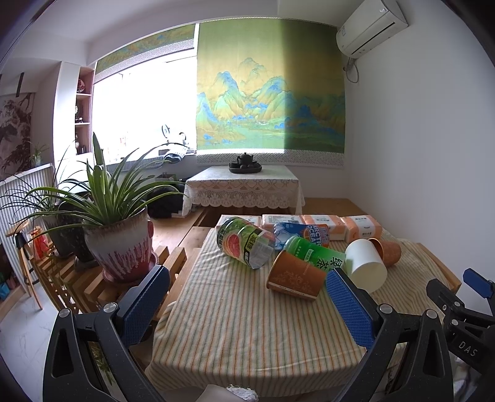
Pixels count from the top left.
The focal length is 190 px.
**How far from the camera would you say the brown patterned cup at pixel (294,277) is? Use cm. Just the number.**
28

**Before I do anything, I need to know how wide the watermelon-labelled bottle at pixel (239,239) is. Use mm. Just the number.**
76

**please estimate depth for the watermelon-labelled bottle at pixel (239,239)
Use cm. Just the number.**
36

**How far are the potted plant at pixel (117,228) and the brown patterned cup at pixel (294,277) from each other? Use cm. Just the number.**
31

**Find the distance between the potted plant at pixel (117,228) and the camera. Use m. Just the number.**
0.28

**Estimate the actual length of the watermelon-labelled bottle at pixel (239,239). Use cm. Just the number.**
12

